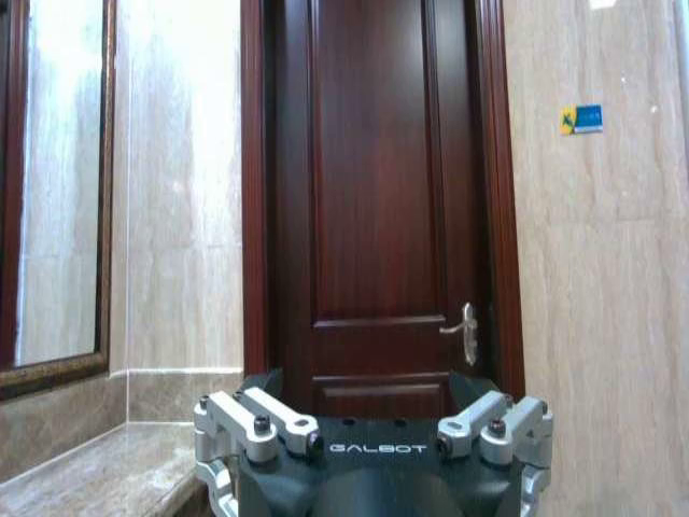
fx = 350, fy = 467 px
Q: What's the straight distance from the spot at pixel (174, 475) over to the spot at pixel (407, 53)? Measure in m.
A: I get 1.178 m.
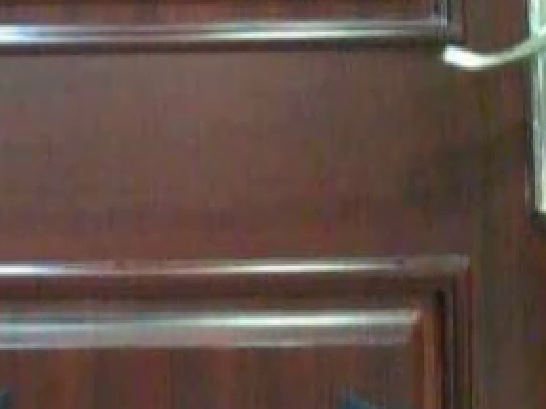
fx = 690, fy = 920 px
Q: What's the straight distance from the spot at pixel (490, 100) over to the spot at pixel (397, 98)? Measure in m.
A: I get 0.071 m.
